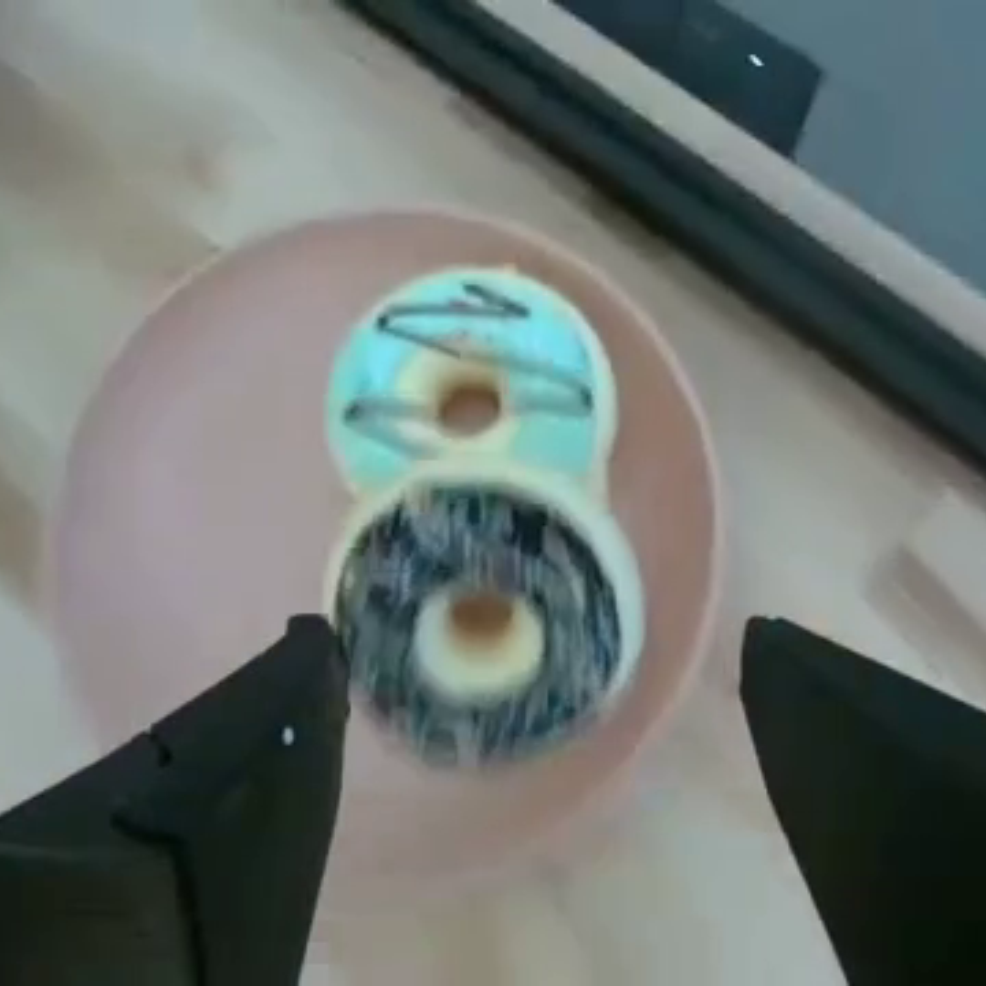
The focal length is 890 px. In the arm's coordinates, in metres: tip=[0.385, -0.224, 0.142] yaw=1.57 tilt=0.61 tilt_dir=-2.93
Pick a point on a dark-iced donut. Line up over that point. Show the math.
Dark-iced donut: pixel (480, 628)
Spot straight below the gripper: (576, 681)
Gap right in the image ≈ -0.022 m
Gap up in the image ≈ 0.012 m
Image right, in the arm's axes = (cos(yaw), sin(yaw)) = (cos(1.57), sin(1.57)) = (0.001, 1.000)
Image up, in the arm's axes = (-sin(yaw), cos(yaw)) = (-1.000, 0.001)
Move = gap right × image right + gap up × image up = -0.022 × (0.001, 1.000) + 0.012 × (-1.000, 0.001) = (-0.012, -0.022) m
Goal = tip + move = (0.385, -0.224) + (-0.012, -0.022) = (0.373, -0.246) m
Distance to move = √((-0.012)² + (-0.022)²) = 0.025 m
Lined up already (within 0.02 m)? 0.025 ≥ 0.02, so no
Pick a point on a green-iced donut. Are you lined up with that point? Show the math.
Green-iced donut: pixel (466, 376)
Spot straight below the gripper: (576, 681)
Gap right in the image ≈ -0.027 m
Gap up in the image ≈ 0.081 m
Image right, in the arm's axes = (cos(yaw), sin(yaw)) = (cos(1.57), sin(1.57)) = (0.001, 1.000)
Image up, in the arm's axes = (-sin(yaw), cos(yaw)) = (-1.000, 0.001)
Move = gap right × image right + gap up × image up = -0.027 × (0.001, 1.000) + 0.081 × (-1.000, 0.001) = (-0.081, -0.027) m
Goal = tip + move = (0.385, -0.224) + (-0.081, -0.027) = (0.304, -0.251) m
Distance to move = √((-0.081)² + (-0.027)²) = 0.085 m
Lined up (within 0.02 m)? 0.085 ≥ 0.02, so no
